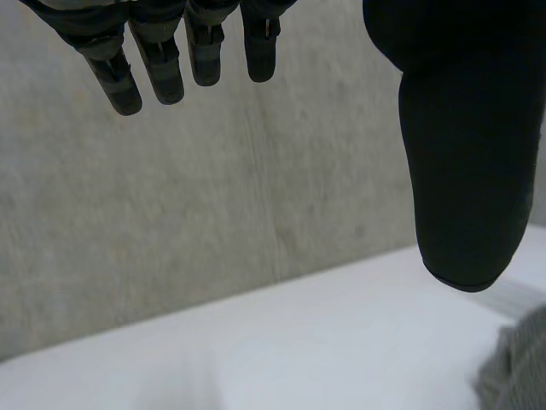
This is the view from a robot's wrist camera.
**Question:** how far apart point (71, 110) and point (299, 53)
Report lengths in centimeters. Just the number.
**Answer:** 43.7

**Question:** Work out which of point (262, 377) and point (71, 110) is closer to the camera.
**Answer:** point (262, 377)

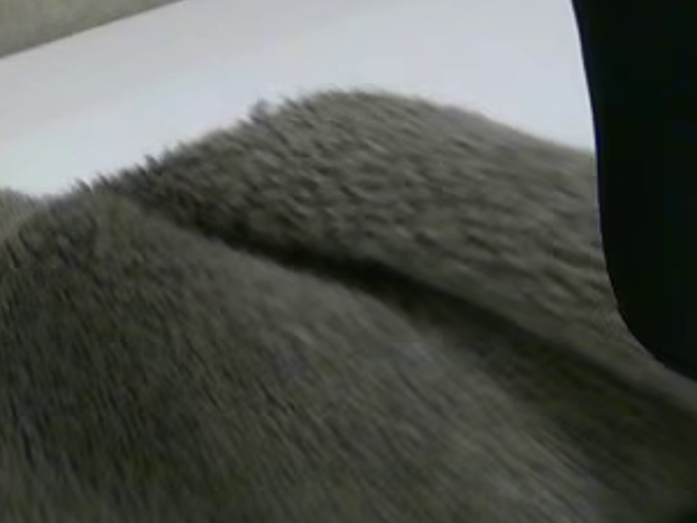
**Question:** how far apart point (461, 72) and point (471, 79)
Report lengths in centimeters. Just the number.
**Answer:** 1.4

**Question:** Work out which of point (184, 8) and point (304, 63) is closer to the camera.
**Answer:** point (304, 63)

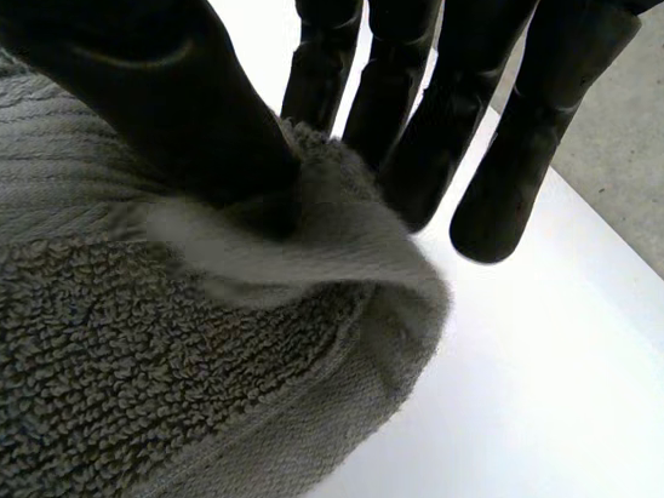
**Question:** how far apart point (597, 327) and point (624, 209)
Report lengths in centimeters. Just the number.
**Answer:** 24.2

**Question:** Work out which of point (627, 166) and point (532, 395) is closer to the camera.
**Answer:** point (532, 395)

